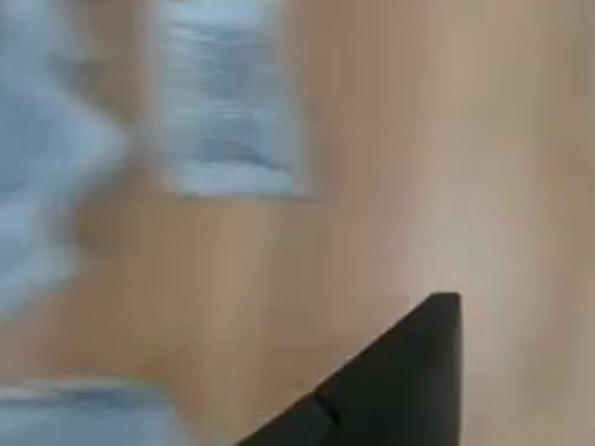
direct distance the point at (286, 135)–the point at (545, 398) (cm) ... 9.5
the point at (1, 274) range from camera (cm) ... 19.3
Euclidean the point at (542, 6)–the point at (271, 81) (cm) ... 8.1
sensor-to-point at (271, 81) distance (cm) ... 20.5
the point at (286, 135) depth value (cm) ... 20.4
straight-line distance the point at (362, 181) to the point at (1, 274) (cm) ... 8.3
